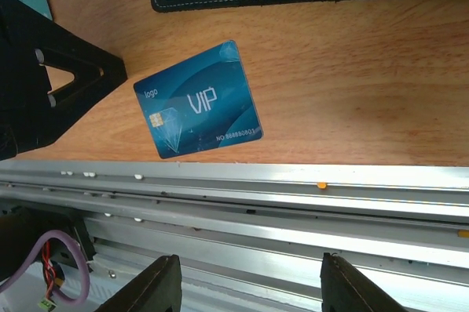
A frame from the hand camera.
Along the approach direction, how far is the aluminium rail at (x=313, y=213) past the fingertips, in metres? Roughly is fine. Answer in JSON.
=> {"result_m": 0.09}
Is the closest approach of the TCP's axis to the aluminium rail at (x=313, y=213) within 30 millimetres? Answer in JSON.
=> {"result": false}
